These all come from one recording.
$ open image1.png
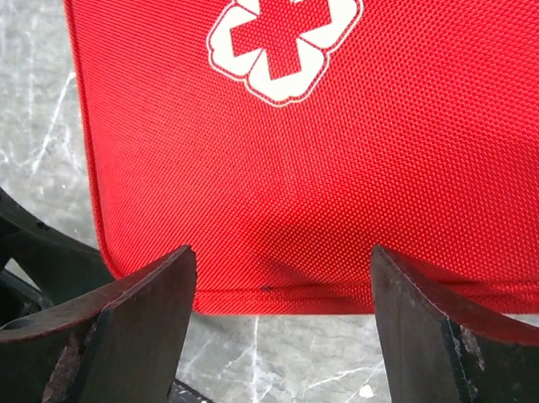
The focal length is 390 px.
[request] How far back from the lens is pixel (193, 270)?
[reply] About 146 mm from the camera.
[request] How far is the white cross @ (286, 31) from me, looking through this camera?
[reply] The camera is 154 mm from the white cross @ (286, 31).
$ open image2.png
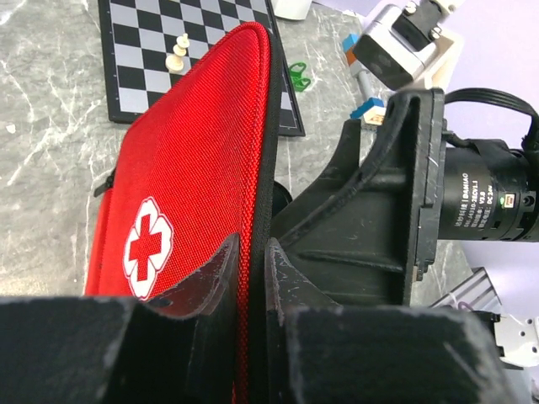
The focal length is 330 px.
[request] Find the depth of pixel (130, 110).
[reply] That's 432 mm.
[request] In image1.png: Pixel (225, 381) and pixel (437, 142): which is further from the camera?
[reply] Pixel (225, 381) lies farther out.
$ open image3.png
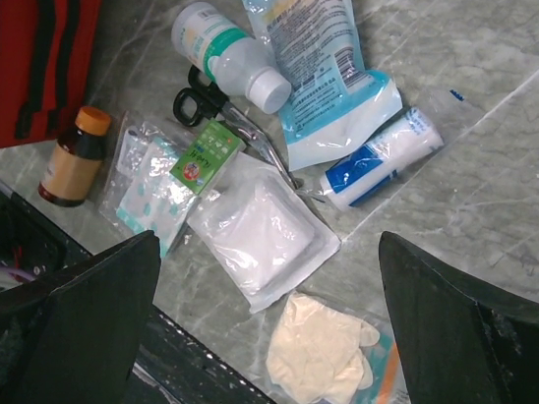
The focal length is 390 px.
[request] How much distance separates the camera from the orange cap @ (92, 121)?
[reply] Around 373 mm.
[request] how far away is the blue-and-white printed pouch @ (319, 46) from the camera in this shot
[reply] Roughly 264 mm.
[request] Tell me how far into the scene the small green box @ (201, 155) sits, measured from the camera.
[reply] Somewhere near 318 mm.
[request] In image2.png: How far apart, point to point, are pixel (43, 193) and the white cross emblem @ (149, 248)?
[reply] Somewhere around 254 mm.
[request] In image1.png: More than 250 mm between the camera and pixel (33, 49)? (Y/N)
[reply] Y.
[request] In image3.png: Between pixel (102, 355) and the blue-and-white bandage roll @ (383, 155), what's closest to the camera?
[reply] Pixel (102, 355) is closest.
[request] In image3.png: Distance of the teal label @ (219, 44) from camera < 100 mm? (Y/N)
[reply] N.
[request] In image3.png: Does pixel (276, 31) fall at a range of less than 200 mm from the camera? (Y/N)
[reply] N.
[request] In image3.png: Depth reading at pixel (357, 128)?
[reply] 258 mm.
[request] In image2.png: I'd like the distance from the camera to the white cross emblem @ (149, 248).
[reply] Close to 197 mm.
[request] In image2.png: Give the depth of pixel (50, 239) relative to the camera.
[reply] 359 mm, roughly.
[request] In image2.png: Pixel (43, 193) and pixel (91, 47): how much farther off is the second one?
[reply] Pixel (91, 47) sits 84 mm further back.
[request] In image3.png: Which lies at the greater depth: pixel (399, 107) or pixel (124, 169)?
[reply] That would be pixel (124, 169).
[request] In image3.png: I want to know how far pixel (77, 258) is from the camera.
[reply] Pixel (77, 258) sits about 437 mm away.
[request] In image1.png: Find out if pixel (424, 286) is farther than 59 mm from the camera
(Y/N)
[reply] Y.
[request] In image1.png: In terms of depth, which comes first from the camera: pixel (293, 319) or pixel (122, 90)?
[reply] Pretty sure it's pixel (122, 90).
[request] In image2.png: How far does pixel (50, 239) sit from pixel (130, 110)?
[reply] About 187 mm apart.
